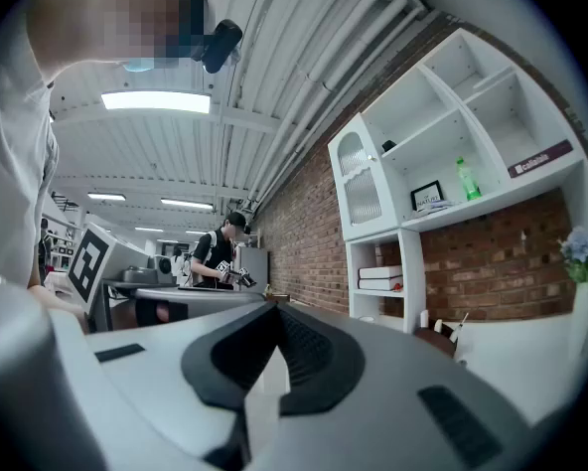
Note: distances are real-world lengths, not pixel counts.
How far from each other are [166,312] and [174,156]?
2960 mm

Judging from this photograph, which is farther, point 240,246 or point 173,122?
point 240,246

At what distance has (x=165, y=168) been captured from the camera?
209.6cm

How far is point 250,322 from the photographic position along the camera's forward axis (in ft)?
0.253

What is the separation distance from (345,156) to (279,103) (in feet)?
4.312

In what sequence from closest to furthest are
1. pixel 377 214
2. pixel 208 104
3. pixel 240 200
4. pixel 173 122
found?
pixel 377 214, pixel 208 104, pixel 173 122, pixel 240 200

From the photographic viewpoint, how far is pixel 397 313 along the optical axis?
742mm

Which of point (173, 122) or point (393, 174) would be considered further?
point (173, 122)

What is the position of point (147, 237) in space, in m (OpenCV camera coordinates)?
(-3.923, 0.107, 2.968)

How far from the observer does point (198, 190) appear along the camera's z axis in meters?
2.741

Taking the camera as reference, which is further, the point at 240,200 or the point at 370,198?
the point at 240,200

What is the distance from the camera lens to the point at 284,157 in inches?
71.24

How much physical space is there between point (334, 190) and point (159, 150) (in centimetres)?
273.5

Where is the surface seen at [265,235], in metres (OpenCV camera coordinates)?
(-0.585, 0.012, 3.054)

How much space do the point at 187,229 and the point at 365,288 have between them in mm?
4191

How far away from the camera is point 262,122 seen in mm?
1479

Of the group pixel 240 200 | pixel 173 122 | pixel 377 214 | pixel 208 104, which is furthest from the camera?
pixel 240 200

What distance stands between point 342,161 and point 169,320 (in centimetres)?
95.7

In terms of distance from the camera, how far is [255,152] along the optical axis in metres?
2.142

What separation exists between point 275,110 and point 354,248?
71.49 inches

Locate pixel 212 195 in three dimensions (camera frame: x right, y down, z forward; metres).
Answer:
(-1.760, -0.869, 2.887)

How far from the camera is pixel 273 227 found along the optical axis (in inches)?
105.86

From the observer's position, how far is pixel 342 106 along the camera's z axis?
1.169 m
